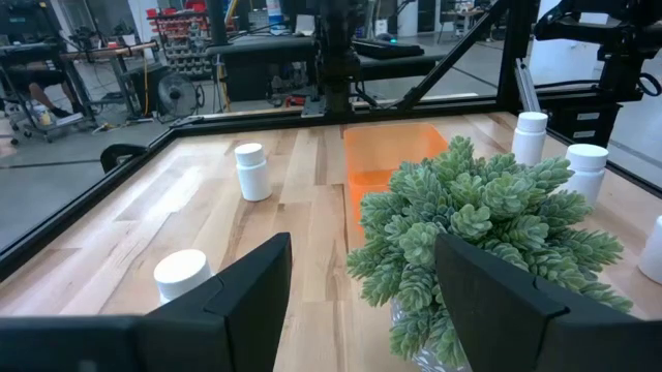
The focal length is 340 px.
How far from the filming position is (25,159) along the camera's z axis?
2672 mm

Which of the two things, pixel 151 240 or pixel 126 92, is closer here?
pixel 151 240

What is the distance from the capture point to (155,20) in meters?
3.232

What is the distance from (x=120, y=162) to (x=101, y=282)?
318 mm

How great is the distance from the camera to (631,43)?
2.132ft

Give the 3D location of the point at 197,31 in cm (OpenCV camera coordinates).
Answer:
(-135.1, -155.9, 328.2)

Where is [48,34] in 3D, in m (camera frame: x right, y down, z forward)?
(-2.599, -1.408, 3.017)

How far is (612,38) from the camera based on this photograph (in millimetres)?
650

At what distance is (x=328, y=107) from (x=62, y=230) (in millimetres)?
509

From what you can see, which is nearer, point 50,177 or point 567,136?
point 567,136

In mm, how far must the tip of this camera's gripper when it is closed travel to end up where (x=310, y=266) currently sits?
246

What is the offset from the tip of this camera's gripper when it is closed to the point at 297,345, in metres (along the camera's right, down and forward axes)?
(-0.039, 0.106, 0.158)

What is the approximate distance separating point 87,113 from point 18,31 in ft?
2.622

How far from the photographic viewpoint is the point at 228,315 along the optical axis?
0.059 m

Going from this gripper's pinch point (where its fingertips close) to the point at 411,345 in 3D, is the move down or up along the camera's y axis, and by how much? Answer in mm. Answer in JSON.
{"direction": "down", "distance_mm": 55}

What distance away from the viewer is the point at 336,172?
1.681 ft

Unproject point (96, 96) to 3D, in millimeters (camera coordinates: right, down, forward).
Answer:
(-2395, -937, 3346)

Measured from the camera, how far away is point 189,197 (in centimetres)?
48.6

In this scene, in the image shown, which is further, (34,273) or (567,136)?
(567,136)

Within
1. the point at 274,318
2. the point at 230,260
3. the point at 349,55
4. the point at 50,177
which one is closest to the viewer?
the point at 274,318

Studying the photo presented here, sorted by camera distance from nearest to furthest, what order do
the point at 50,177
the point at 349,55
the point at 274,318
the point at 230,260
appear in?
the point at 274,318 < the point at 230,260 < the point at 349,55 < the point at 50,177

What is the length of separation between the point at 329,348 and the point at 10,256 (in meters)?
0.383

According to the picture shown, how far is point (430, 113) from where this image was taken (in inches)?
28.83

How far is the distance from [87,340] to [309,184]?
45.5 cm

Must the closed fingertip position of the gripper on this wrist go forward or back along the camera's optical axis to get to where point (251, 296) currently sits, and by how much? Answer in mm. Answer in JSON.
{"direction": "back", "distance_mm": 41}

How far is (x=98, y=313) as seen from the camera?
0.312 m

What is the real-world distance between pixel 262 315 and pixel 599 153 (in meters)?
0.414
